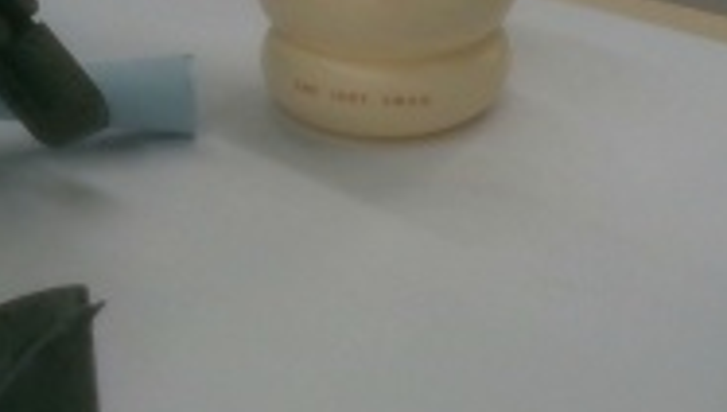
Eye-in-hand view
Operator: Where along the depth axis is the surface at (363, 17), counting from the camera (m)?
Robot: ~0.307 metres.
Operator: What is the distance between the camera and the surface at (725, 25) (m)?
Robot: ~0.499 metres.
Operator: Next: the surface at (472, 410) or the surface at (254, 309), which is closer to the camera?
Robot: The surface at (472, 410).
Operator: depth from camera for the surface at (666, 40)
(Unit: m)
Robot: ~0.432 metres.
Operator: Estimate how far the surface at (725, 25) lies from the surface at (472, 410) in the physical scene. (Unit: m)
Robot: ~0.369 metres.
Operator: How far is the surface at (363, 17) from the surface at (180, 215) (m)?
Robot: ~0.096 metres.
Operator: Taking depth into account, what's the distance between the surface at (254, 309) and the surface at (103, 266) (m)?
Robot: ~0.055 metres.
